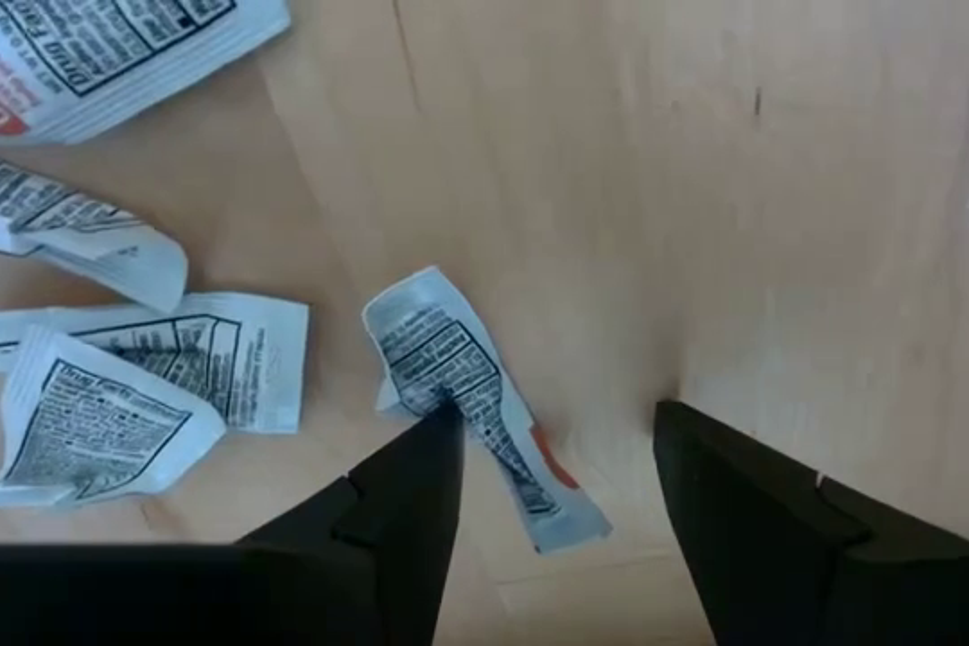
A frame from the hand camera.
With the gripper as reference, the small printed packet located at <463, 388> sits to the left.
